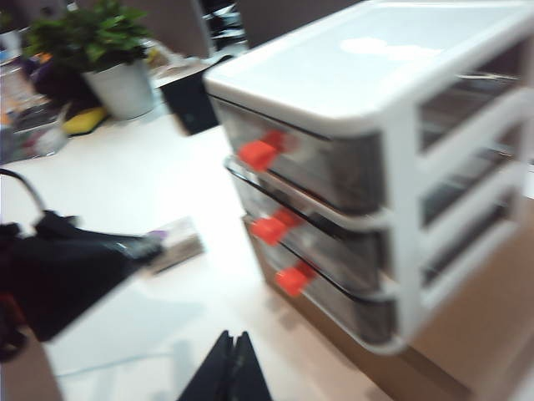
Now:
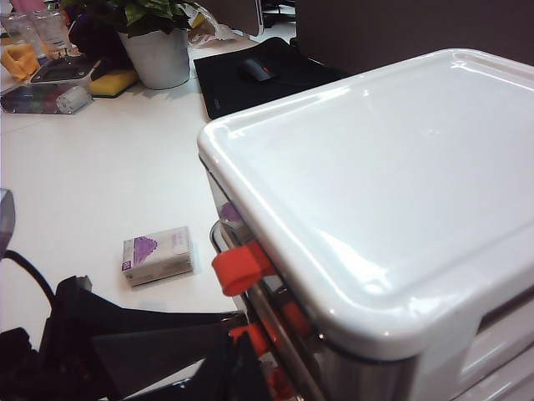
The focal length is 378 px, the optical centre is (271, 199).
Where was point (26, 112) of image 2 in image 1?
[9, 161]
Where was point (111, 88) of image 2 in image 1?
[84, 126]
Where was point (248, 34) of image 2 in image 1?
[200, 59]
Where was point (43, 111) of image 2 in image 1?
[25, 157]
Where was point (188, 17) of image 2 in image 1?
[145, 48]
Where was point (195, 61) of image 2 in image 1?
[159, 88]
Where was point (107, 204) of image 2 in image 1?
[109, 218]
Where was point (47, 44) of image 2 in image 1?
[12, 99]
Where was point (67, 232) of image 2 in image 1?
hidden
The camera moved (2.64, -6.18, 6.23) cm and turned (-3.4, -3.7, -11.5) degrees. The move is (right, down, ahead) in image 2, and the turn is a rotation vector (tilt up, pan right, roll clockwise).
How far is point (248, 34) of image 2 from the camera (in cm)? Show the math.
Match in image 1: (200, 59)
Lens distortion: small
Corrected for the turn = (200, 59) rotated by (3.4, 3.7, 11.5) degrees = (255, 25)
Parallax in y = 25 - 34 = -9 px, too small to triangulate
Estimated depth ≈ 118.5 cm
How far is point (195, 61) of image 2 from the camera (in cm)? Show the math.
Match in image 1: (159, 88)
Lens distortion: small
Corrected for the turn = (159, 88) rotated by (3.4, 3.7, 11.5) degrees = (209, 47)
Parallax in x = 209 - 195 = 14 px
Pixels from centre = 209 - 271 = -62 px
Depth = (focal length × move right - pixels from centre × move ahead) / parallax = (378 × 2.64 - (-62) × 6.23) / 14 = (997.92 - (-386.26)) / 14 = 1384.18 / 14 = 98.9 cm
